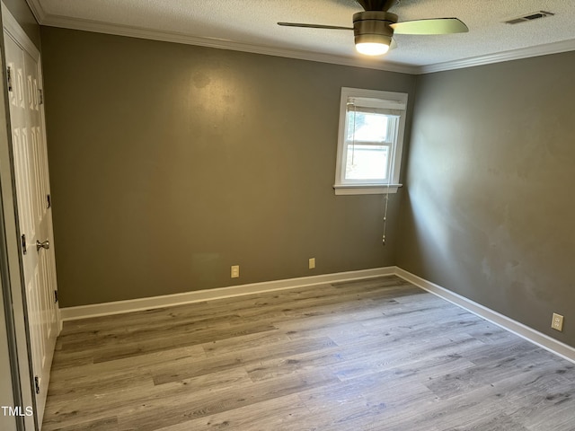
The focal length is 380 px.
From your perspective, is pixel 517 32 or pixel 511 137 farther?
pixel 511 137

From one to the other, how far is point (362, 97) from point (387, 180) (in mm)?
1007

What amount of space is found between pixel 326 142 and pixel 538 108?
1.88 m

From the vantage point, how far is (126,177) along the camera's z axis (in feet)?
10.8

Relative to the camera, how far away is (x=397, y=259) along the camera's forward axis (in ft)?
15.6

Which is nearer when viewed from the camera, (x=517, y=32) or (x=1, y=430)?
(x=1, y=430)

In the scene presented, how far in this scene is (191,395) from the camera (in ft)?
7.98

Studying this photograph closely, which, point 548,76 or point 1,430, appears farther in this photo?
point 548,76

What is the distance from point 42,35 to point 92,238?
63.0 inches

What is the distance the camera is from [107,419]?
2.20 m

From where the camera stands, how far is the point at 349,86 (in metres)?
4.01

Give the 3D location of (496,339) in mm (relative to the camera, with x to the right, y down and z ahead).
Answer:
(1794, 1069, 3295)

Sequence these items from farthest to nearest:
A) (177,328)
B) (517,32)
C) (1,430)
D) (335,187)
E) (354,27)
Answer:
(335,187) > (177,328) > (517,32) > (354,27) > (1,430)

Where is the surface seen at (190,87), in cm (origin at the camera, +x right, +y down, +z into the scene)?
(-85, -112, 335)

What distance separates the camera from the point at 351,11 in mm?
2434

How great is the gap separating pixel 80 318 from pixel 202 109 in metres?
2.12

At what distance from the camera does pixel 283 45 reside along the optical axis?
135 inches

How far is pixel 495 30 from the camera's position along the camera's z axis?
2674 mm

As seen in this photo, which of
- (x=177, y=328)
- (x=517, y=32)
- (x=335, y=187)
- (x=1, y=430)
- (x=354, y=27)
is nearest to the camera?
(x=1, y=430)

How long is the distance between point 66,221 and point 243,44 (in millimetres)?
2143

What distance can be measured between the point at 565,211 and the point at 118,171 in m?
3.64

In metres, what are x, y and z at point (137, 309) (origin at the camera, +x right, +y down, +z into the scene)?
(-1.38, 0.87, 3.54)

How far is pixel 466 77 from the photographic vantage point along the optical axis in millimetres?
3738
